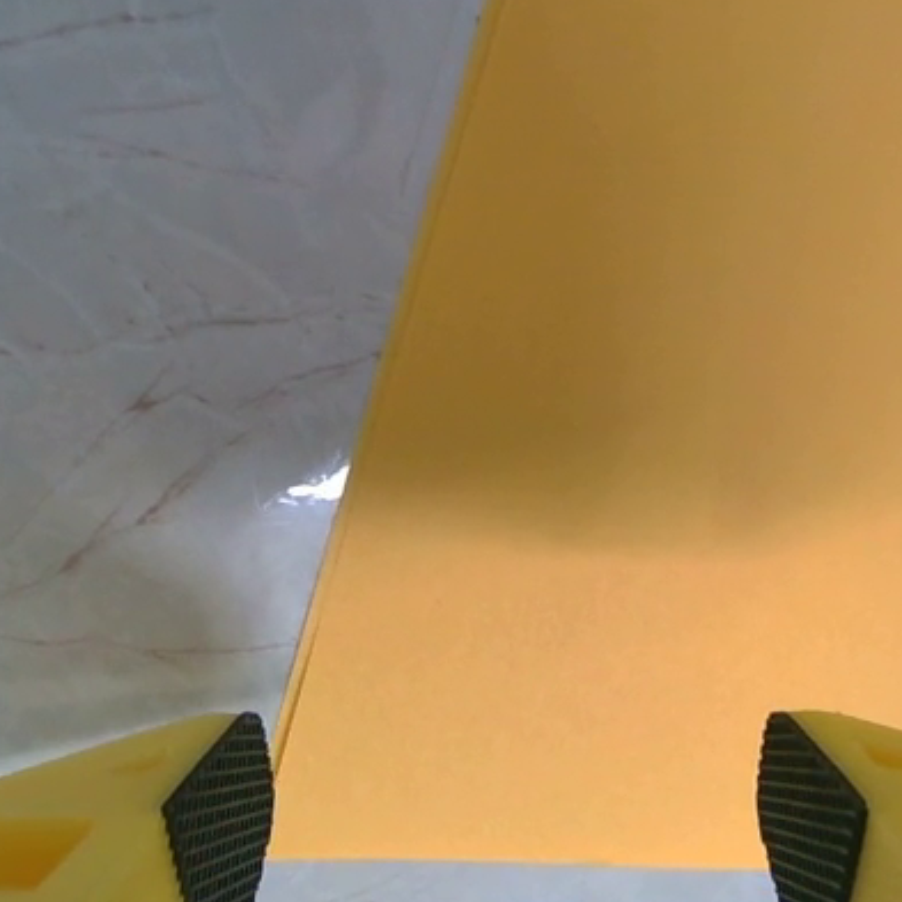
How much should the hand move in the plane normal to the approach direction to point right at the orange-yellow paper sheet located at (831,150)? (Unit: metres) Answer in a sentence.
The sideways and vertical offset from the gripper's axis to the orange-yellow paper sheet located at (831,150) is 0.034 metres right and 0.056 metres up.
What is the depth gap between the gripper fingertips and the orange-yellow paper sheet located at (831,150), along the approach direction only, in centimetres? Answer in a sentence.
Along the tool axis, the orange-yellow paper sheet located at (831,150) sits beyond the tool tip by 3.0 centimetres.
